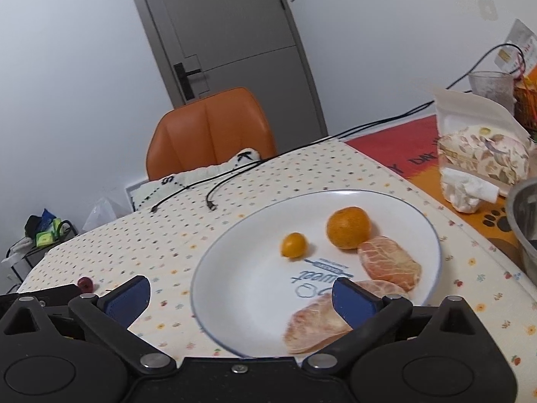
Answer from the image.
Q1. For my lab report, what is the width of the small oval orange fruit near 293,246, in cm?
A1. I'd say 2.6 centimetres.

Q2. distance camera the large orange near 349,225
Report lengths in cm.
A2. It's about 23.9 centimetres away.

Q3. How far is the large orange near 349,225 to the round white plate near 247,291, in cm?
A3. Roughly 10.9 centimetres.

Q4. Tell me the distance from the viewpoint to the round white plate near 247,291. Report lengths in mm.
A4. The depth is 255 millimetres.

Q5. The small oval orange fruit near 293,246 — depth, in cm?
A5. Estimated at 26.4 centimetres.

